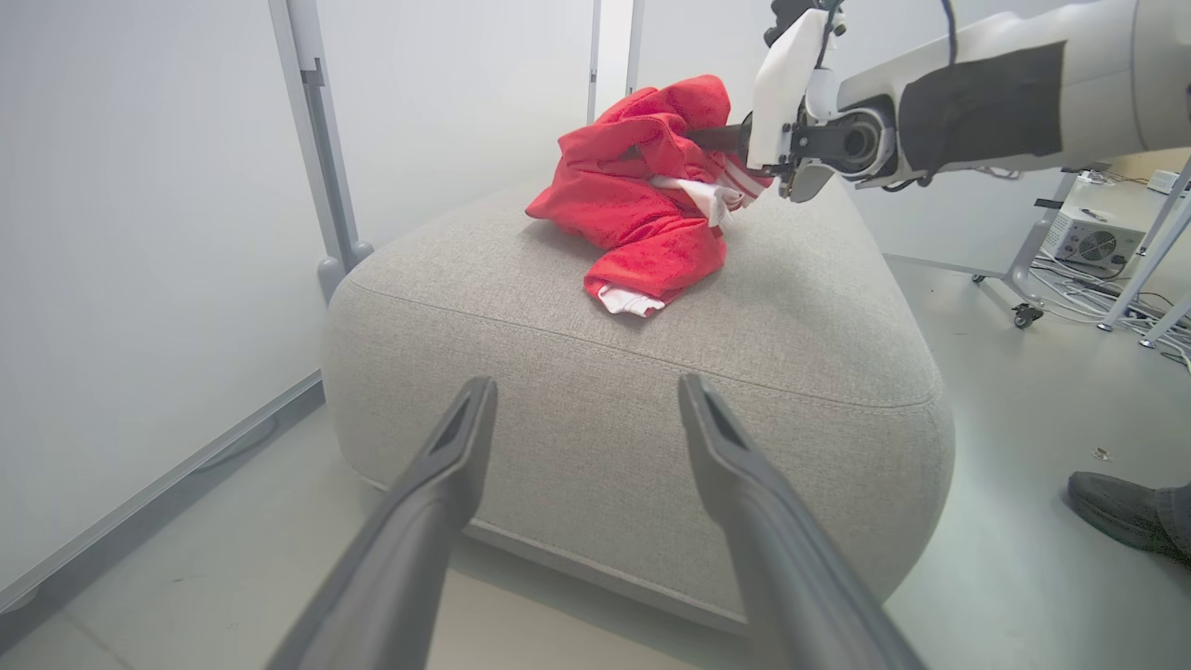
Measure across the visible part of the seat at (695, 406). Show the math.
True size ≈ 53.9 cm
Endpoints: (326, 400), (950, 411)
Apparent size = √((950 - 326)² + (411 - 400)²) = 624 px
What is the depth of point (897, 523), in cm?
31.0
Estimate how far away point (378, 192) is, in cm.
75.8
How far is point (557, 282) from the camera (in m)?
0.378
